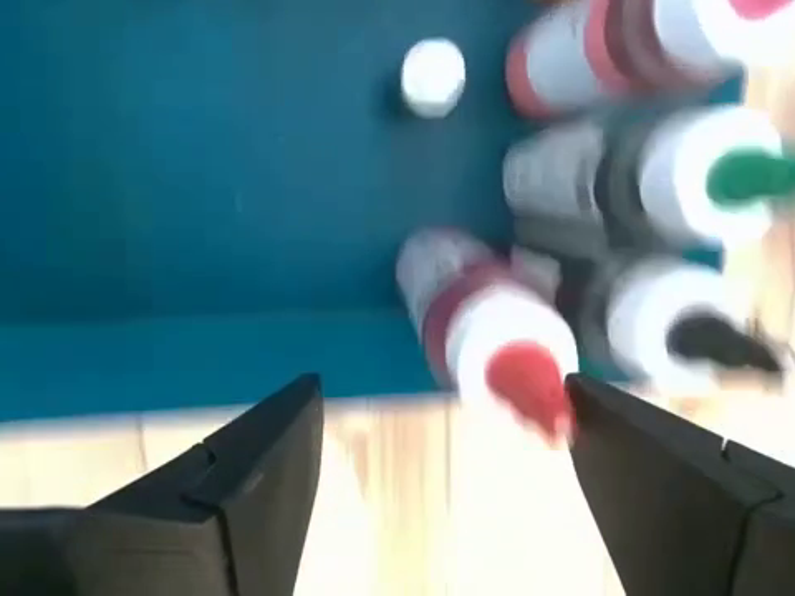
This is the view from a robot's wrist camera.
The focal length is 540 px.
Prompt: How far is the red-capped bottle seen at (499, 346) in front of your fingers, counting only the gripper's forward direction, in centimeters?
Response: 1.3 centimeters

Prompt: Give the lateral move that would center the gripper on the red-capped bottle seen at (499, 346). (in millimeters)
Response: Right by 13 millimeters

